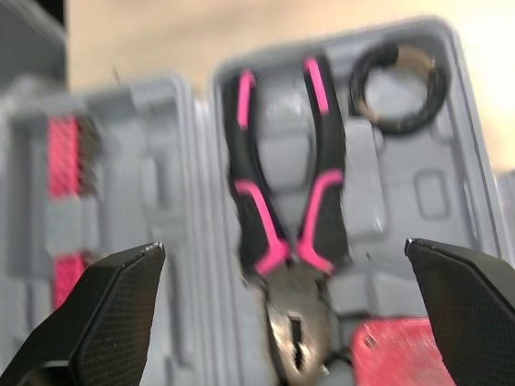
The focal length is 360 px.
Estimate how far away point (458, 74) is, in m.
0.163
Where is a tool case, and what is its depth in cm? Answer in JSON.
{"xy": [424, 183], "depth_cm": 16.5}
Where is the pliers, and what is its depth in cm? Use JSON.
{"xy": [296, 310], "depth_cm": 16.4}
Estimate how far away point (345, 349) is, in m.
0.162
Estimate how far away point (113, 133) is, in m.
0.207
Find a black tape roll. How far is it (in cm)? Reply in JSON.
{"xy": [391, 54], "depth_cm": 17.3}
